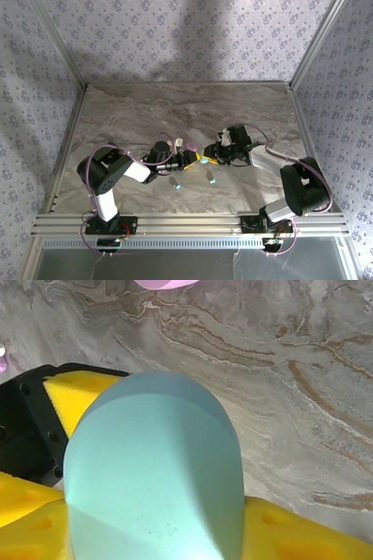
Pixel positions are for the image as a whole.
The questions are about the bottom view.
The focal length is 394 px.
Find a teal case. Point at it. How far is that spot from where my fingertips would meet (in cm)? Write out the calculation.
Where the fingertips would meet: pixel (155, 524), depth ≈ 9.3 cm
Teal case: pixel (155, 506), depth ≈ 8.2 cm
Forward = object depth - fingertip depth = 8.2 - 9.3 = -1.1 cm
Right of the fingertips ≈ 0.0 cm
Down from the fingertips ≈ -0.8 cm
Straight-line distance = sqrt(forward^2 + right^2 + down^2) = sqrt((-1.1)^2 + 0.0^2 + (-0.8)^2) = 1.4 cm
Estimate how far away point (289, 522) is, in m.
0.079
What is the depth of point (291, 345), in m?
0.134
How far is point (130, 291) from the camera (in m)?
0.198
